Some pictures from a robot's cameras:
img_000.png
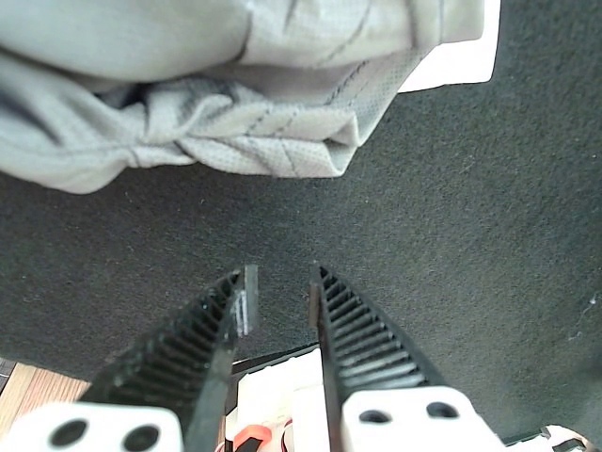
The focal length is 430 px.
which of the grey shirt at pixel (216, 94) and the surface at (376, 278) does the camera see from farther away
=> surface at (376, 278)
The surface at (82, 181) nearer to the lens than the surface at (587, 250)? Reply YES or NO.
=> YES.
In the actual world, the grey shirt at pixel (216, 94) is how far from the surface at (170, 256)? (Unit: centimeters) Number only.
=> 12.8
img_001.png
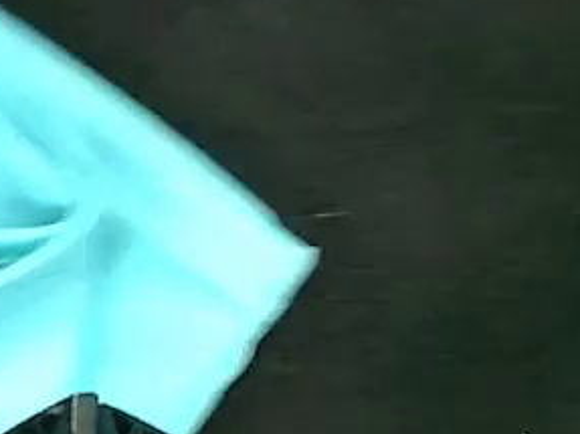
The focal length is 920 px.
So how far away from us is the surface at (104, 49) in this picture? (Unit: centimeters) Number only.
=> 18.7
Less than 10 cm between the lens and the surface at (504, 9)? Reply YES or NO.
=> NO.
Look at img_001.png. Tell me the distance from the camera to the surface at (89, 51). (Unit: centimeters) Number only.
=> 18.7
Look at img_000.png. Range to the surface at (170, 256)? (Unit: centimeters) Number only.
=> 20.8
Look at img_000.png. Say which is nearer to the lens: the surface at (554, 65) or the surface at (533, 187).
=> surface at (554, 65)
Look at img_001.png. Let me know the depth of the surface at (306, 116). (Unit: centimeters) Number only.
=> 19.4
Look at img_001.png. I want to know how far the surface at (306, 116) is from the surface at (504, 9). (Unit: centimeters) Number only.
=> 4.4
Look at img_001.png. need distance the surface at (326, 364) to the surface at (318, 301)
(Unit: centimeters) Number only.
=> 1.5
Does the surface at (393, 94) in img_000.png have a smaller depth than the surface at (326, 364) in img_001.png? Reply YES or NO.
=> YES.
